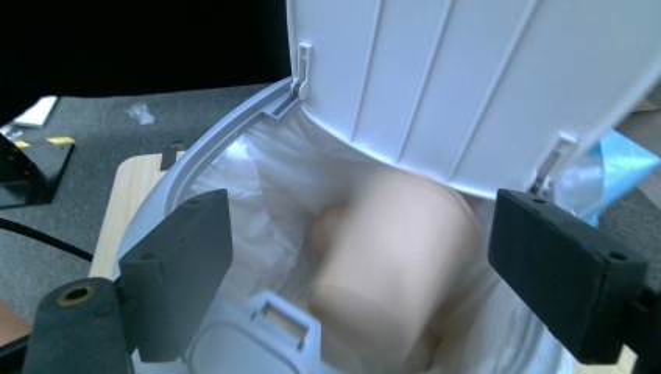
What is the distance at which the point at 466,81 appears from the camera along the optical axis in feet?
0.533

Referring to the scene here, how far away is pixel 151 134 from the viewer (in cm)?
147.1

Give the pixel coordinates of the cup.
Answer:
[390, 257]

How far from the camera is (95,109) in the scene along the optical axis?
5.118 ft

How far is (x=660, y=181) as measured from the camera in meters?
1.334

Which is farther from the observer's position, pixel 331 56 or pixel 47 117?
pixel 47 117

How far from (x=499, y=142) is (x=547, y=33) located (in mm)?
56

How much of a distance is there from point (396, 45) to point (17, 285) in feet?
4.444

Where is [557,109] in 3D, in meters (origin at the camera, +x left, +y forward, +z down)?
(-0.100, 0.148, -0.034)

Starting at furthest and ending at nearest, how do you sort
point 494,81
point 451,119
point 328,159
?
1. point 328,159
2. point 451,119
3. point 494,81

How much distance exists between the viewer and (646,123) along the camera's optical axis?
1.521 meters

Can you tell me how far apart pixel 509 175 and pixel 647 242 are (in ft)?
4.643

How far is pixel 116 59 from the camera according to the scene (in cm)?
120.0

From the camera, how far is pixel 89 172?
1.335m

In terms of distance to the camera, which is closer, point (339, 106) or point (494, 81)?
point (494, 81)

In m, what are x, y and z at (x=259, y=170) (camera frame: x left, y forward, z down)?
(0.045, 0.218, -0.010)

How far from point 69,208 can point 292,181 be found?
1358 mm

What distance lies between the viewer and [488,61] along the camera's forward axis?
151 millimetres
